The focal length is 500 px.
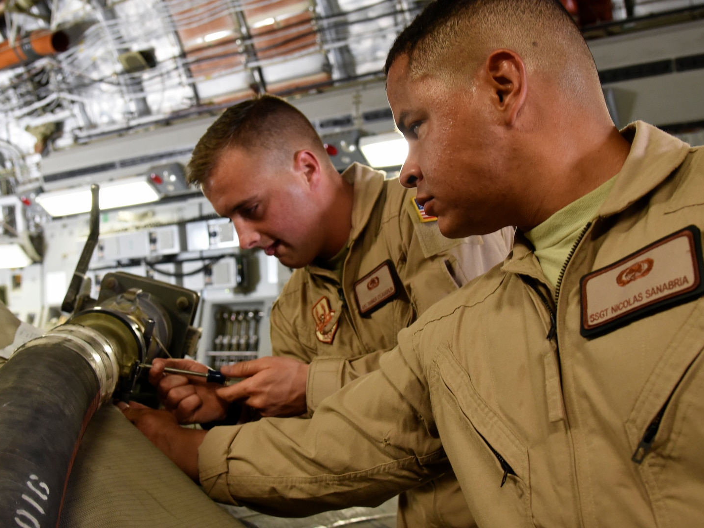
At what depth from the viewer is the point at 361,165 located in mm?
1807

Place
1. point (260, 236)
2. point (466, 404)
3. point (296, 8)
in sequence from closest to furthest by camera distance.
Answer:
point (466, 404) < point (260, 236) < point (296, 8)

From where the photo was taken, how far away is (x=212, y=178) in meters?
1.66

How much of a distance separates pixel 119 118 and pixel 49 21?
0.99m

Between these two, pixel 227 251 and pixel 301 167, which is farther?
pixel 227 251

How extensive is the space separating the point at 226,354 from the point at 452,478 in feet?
8.26

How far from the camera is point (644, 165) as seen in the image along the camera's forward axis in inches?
28.8

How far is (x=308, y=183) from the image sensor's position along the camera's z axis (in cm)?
171

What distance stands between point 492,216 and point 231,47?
3.17 meters

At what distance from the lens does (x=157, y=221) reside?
3.99m

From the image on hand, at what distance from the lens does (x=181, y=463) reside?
113 cm

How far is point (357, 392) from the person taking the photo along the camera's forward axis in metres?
1.06

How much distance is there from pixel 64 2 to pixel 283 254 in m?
3.73

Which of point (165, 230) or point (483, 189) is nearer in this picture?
point (483, 189)

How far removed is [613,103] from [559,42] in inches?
82.8

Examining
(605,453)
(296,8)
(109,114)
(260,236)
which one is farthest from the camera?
(109,114)

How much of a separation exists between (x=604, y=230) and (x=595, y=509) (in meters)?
0.38

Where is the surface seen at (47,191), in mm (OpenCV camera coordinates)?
(-2453, -585, 3972)

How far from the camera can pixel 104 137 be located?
3798mm

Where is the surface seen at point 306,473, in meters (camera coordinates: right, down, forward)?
(-0.09, 0.43, 1.02)

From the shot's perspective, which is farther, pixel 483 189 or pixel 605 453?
pixel 483 189

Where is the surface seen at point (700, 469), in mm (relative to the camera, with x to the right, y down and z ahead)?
(387, 228, 555)

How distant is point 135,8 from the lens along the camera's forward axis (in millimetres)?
3687
